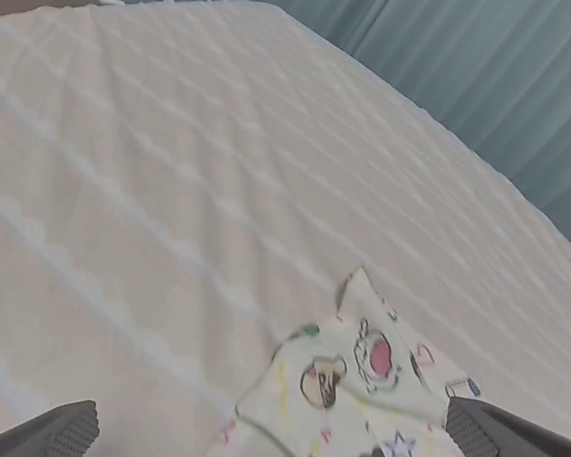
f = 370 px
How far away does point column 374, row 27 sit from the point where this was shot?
roughly 125.5 centimetres
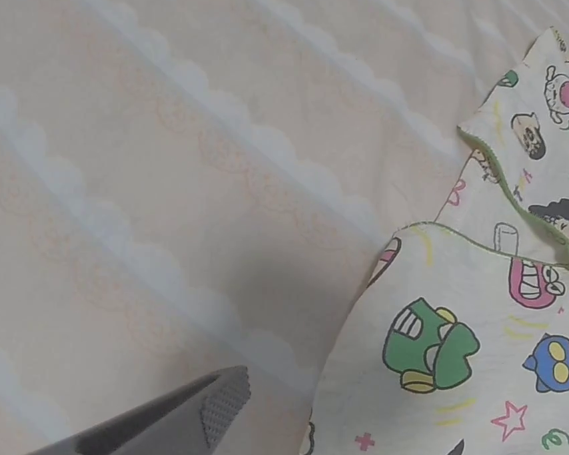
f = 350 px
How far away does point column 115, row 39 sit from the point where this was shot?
roughly 17.2 centimetres
